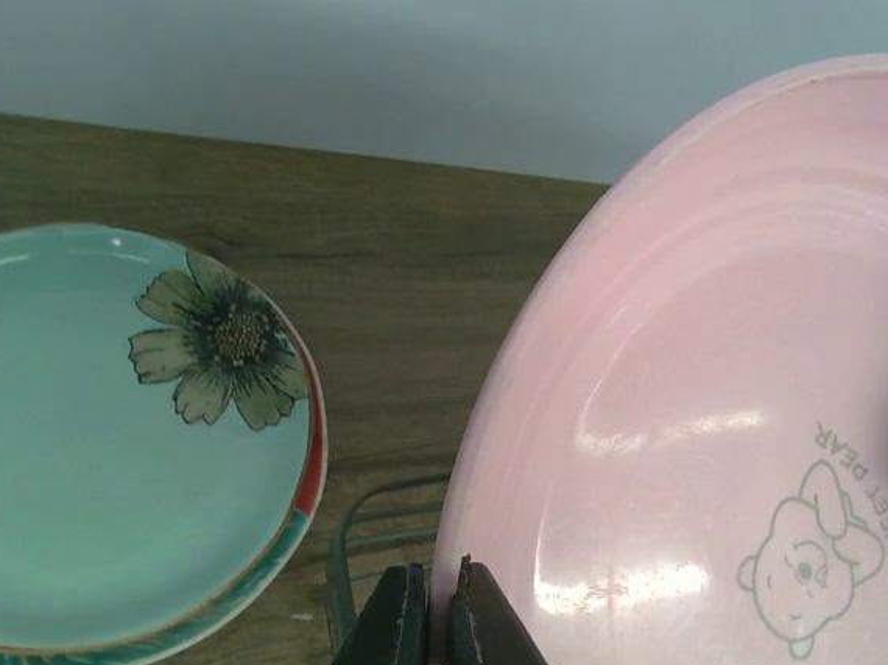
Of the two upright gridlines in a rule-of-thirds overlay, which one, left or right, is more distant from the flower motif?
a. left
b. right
b. right
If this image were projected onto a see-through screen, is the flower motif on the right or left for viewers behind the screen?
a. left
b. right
b. right
